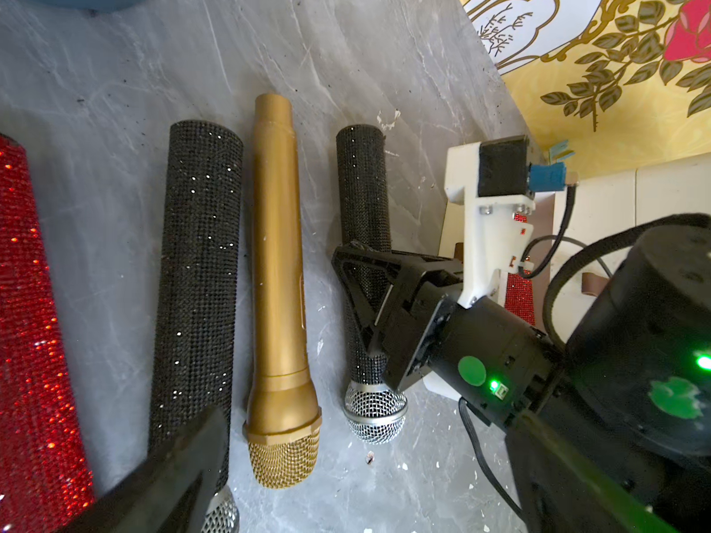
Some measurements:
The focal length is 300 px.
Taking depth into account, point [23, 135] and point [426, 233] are 30.5 cm apart.
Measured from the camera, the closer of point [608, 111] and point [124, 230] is point [124, 230].
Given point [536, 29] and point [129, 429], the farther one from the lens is point [536, 29].
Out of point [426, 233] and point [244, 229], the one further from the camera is point [426, 233].
